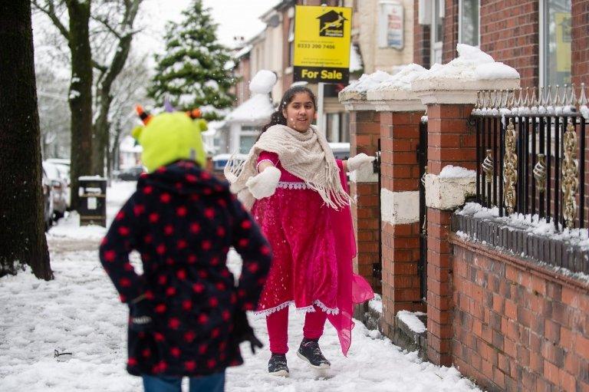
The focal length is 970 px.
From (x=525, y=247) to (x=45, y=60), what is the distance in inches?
1315

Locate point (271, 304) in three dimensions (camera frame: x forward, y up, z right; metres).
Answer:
(6.44, -0.72, -0.16)

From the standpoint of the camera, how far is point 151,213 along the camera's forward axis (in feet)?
11.8

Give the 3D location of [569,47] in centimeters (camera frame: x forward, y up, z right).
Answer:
(1033, 158, 292)

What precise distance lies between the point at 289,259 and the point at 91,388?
154cm

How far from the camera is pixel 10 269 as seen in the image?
1014 centimetres

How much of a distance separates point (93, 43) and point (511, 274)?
3993 centimetres

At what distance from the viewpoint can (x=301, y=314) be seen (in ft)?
29.0

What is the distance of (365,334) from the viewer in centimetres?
780

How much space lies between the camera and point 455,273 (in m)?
6.01

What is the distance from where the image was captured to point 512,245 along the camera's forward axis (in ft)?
16.5

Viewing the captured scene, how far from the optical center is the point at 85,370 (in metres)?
6.36

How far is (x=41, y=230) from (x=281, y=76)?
2911 cm

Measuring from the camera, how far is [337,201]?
652 cm

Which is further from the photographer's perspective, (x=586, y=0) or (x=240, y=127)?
(x=240, y=127)

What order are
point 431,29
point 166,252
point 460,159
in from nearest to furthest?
point 166,252 → point 460,159 → point 431,29

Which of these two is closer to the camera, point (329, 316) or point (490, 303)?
point (490, 303)

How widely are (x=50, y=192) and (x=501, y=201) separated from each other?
1613 cm

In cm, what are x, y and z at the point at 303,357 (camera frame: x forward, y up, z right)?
(655, -109, 6)

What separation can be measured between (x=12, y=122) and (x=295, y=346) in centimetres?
433

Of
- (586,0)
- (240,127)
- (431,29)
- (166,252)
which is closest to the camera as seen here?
(166,252)

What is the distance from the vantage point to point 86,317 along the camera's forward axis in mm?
8453

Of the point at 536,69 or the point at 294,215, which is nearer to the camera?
the point at 294,215
